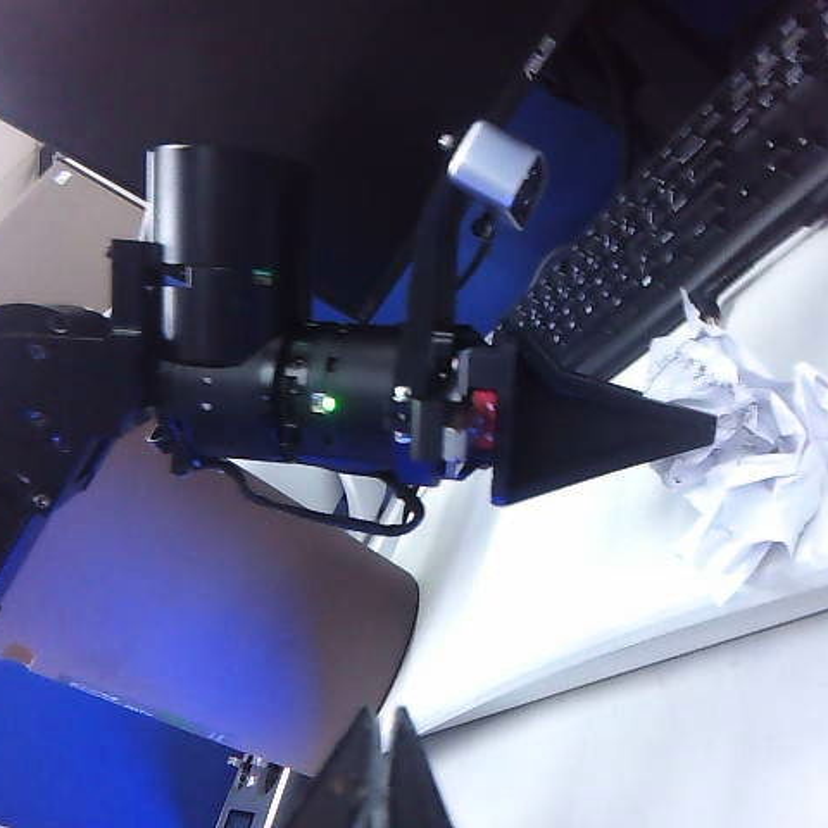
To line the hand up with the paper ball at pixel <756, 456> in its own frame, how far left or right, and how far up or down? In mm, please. Shift 109 millimeters right and 73 millimeters down.
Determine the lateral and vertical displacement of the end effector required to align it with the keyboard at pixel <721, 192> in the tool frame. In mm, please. The gripper should go 148 millimeters right and 42 millimeters down.
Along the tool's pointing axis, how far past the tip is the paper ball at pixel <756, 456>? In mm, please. Around 163 millimeters forward.
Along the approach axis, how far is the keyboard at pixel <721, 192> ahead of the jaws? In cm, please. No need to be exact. About 37 centimeters, forward only.
